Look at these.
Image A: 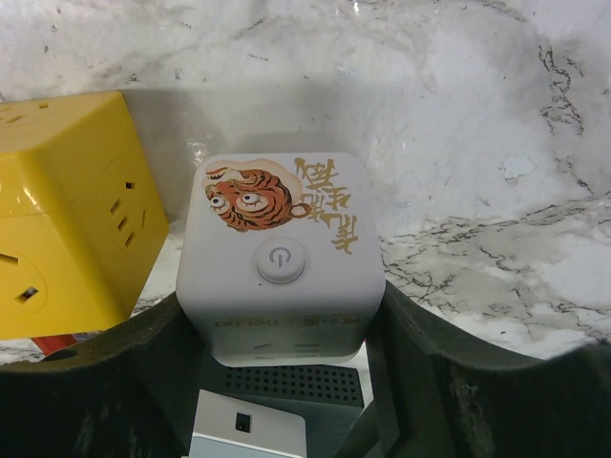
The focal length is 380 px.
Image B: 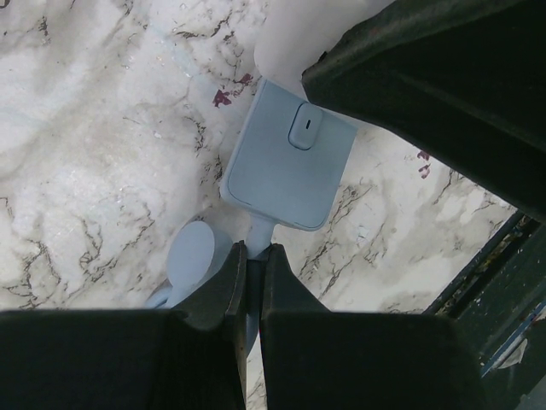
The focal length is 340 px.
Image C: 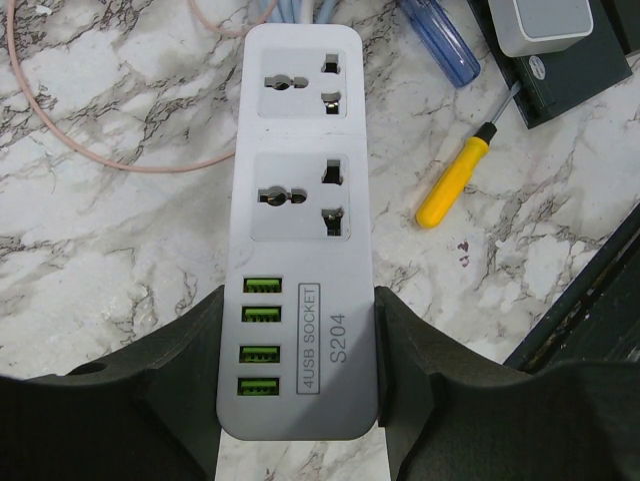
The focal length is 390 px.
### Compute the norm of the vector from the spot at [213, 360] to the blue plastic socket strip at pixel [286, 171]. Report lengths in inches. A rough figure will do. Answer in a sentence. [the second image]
That's roughly 3 inches.

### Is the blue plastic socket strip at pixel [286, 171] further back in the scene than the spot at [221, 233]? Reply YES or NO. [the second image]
NO

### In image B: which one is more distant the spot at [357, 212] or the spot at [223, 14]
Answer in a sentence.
The spot at [357, 212] is the farther one.

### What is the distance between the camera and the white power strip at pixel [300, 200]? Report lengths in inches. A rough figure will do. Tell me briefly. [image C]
About 5 inches from the camera.

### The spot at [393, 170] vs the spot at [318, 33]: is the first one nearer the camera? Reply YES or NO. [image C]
NO

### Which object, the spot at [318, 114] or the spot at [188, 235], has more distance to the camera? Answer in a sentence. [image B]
The spot at [188, 235] lies farther out.

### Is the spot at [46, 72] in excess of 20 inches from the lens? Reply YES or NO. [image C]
NO

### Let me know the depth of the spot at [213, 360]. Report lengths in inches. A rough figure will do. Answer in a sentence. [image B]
It's roughly 2 inches from the lens.

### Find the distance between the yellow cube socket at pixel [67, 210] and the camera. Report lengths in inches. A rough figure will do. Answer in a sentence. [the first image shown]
That's 4 inches.

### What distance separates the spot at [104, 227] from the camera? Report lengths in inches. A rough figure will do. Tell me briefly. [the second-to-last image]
About 7 inches from the camera.

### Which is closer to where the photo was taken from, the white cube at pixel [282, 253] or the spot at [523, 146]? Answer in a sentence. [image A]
The closer one is the white cube at pixel [282, 253].

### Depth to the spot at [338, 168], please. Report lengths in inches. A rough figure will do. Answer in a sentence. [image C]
It's roughly 6 inches from the lens.

